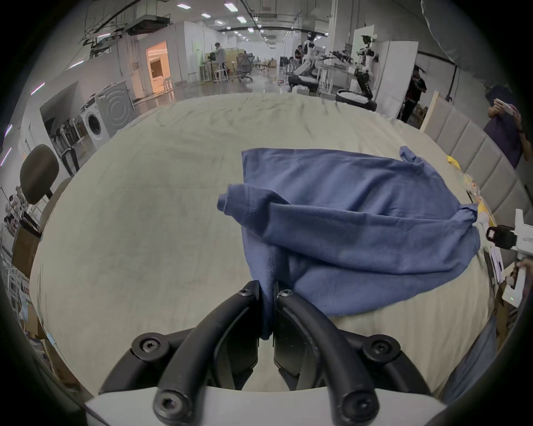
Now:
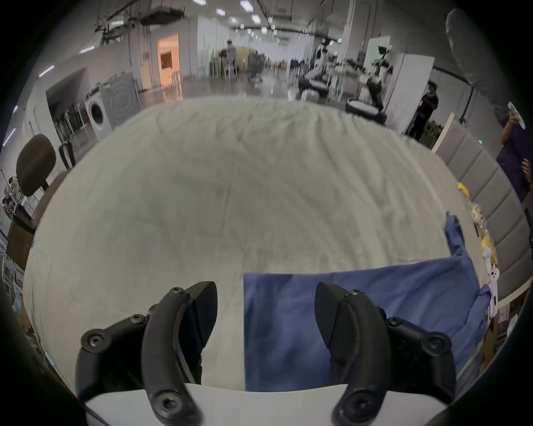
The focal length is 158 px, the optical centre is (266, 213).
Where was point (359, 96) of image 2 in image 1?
[349, 88]
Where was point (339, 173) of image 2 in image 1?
[317, 142]
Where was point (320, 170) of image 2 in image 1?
[300, 140]
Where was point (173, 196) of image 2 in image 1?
[177, 167]
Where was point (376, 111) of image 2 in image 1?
[365, 100]
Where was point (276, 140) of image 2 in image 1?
[262, 122]
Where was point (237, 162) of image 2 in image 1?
[229, 139]
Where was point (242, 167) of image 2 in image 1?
[233, 142]
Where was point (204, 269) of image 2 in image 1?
[202, 210]
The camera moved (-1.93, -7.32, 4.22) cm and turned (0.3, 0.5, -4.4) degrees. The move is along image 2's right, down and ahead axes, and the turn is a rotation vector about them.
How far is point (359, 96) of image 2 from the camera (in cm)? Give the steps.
Same point in image 1: (349, 88)
Lens distortion: too large to triangulate
Estimated depth ≈ 309.5 cm
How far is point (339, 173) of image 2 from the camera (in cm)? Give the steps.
Same point in image 1: (317, 142)
Lens distortion: too large to triangulate
Estimated depth ≈ 29.0 cm
